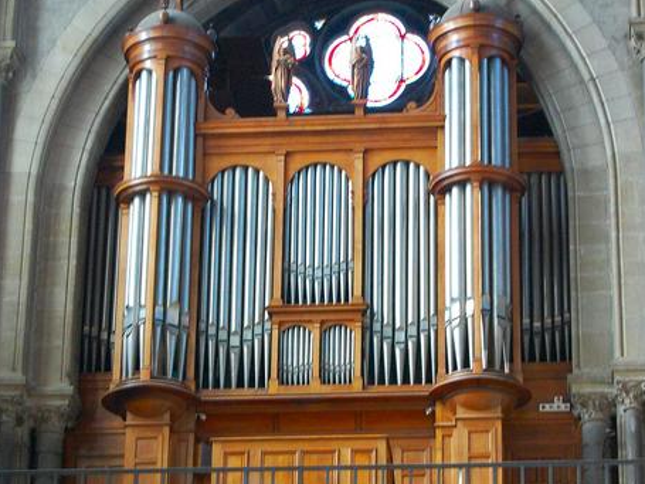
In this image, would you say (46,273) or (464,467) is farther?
(46,273)

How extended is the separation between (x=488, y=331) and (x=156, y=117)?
4287 mm

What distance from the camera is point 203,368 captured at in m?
22.0

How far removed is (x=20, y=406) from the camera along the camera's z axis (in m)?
21.9

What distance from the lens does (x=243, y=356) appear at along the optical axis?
72.2ft

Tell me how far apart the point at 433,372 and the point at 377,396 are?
61 cm

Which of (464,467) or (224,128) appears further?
(224,128)

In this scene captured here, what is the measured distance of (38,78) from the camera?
2348 centimetres

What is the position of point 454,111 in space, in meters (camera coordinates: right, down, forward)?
(1.37, -1.35, 22.46)

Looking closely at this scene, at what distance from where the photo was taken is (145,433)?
21492 mm

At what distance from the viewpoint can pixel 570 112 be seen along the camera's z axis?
2315 centimetres

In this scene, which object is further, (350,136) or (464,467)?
(350,136)

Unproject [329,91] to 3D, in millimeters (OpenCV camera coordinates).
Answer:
(83, -1777, 25553)

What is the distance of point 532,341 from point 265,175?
334cm

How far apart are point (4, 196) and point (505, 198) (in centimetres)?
530

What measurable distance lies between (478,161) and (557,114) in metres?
1.59

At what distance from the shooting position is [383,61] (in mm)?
25522

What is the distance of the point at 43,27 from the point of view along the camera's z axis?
2377cm

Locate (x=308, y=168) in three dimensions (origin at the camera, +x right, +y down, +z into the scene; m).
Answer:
(-0.15, -0.79, 23.09)

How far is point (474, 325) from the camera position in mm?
21236

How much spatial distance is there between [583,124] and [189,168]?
166 inches
